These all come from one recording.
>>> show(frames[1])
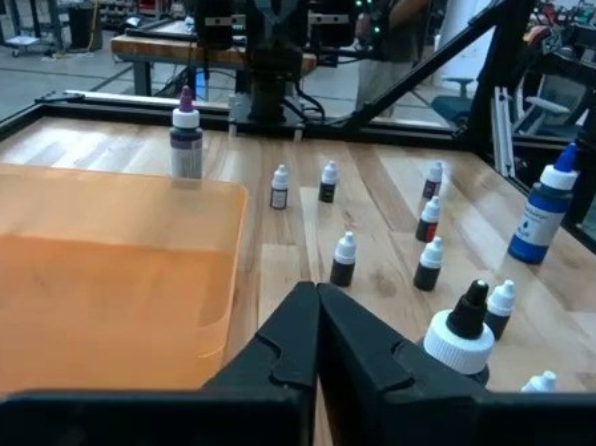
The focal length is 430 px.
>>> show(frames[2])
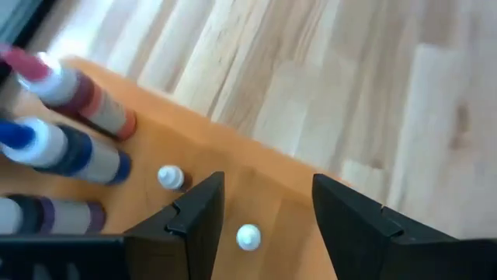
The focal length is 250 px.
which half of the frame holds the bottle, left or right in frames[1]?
Right
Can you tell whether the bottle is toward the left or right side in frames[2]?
Left
